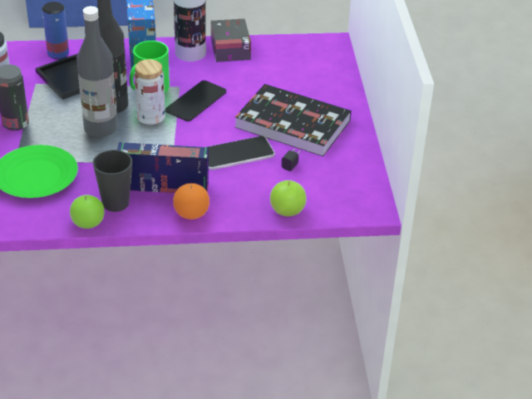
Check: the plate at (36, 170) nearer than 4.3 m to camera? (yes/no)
Yes.
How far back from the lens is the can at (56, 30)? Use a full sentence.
In this image, the depth of the can at (56, 30) is roughly 2.63 m.
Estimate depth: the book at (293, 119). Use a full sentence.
The book at (293, 119) lies at roughly 2.48 m from the camera.
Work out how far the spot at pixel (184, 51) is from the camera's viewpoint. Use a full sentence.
The spot at pixel (184, 51) is at a depth of 2.69 m.
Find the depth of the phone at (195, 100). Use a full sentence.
As far as I can tell, the phone at (195, 100) is 2.56 m from the camera.
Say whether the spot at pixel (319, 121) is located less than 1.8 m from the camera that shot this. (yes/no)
No.
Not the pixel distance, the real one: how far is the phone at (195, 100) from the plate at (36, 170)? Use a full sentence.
The real-world distance between the phone at (195, 100) and the plate at (36, 170) is approximately 0.42 m.
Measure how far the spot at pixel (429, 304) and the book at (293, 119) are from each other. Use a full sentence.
The straight-line distance between the spot at pixel (429, 304) and the book at (293, 119) is 0.75 m.
